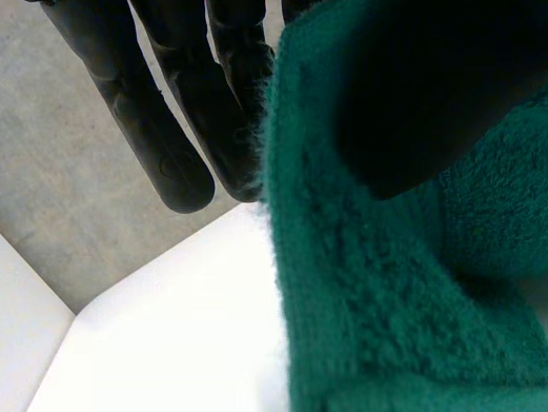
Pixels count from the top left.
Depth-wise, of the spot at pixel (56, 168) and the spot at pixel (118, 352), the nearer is the spot at pixel (118, 352).
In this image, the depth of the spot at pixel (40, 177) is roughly 62.6 cm.
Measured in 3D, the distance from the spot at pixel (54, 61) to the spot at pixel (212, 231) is 32.8 cm.
